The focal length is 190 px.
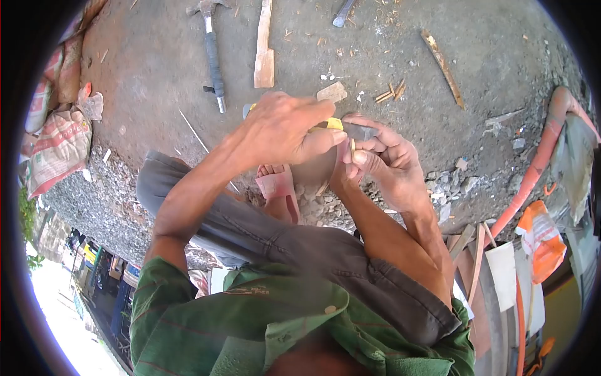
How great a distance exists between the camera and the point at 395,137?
19.8 centimetres

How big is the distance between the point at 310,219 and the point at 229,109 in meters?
0.469

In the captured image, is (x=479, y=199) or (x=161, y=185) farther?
(x=479, y=199)

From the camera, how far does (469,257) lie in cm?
81.1

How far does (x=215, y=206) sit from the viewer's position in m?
0.315

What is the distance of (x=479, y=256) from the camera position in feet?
2.277

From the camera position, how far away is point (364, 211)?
0.368 metres

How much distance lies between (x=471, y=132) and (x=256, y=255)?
635 millimetres

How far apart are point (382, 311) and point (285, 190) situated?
1.399 feet

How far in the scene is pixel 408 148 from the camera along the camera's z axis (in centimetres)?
19.7

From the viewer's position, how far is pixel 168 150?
506 millimetres

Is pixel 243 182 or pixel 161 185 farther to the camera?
pixel 243 182

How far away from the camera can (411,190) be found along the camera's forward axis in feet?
0.665

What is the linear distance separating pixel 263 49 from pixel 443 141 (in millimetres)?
508

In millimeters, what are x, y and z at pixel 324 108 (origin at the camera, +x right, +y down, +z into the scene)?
(13, -90, 199)

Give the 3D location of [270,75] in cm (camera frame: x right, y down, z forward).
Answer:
(-8.8, -23.7, 34.1)

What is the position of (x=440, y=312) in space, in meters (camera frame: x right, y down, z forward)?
(0.142, 0.135, 0.146)

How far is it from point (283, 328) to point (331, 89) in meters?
0.411

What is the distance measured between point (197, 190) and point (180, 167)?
0.139 meters

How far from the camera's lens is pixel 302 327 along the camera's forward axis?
11.6cm
